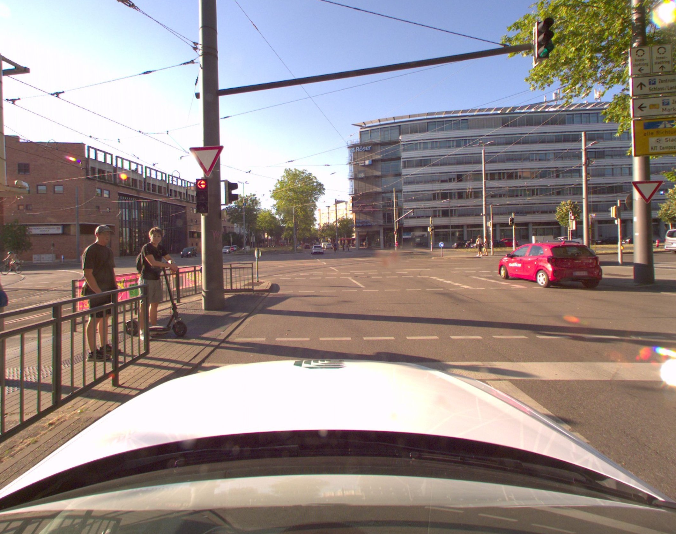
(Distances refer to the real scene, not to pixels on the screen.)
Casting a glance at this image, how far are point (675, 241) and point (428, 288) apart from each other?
80.6 feet

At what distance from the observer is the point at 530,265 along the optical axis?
37.5 feet

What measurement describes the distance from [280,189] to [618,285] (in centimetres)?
6486

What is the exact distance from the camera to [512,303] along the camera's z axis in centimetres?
816

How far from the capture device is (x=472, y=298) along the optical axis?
8.79 metres

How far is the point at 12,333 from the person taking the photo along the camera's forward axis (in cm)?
578

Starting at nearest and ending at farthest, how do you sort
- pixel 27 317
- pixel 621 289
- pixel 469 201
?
pixel 27 317
pixel 621 289
pixel 469 201

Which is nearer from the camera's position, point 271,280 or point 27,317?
point 27,317

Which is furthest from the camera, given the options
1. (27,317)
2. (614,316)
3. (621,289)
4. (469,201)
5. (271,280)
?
(469,201)

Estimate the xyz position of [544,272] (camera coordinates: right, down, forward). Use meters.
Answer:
(6.62, 0.15, 10.59)

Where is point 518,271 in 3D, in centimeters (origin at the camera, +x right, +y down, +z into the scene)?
(668, 12, 1220)

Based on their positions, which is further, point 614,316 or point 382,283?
point 382,283

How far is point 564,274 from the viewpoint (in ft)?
33.4

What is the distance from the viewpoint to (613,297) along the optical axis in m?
8.84

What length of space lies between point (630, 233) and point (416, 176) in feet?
133

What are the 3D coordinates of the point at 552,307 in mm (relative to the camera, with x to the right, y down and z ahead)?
(4867, 897, 7609)

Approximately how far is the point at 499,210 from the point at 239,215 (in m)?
53.5

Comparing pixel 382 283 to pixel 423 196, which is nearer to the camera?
pixel 382 283

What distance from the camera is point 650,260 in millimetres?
19919

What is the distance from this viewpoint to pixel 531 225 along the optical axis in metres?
60.3

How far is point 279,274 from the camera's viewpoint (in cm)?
1636

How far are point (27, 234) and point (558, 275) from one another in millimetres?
75418

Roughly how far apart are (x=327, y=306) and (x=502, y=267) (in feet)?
29.3
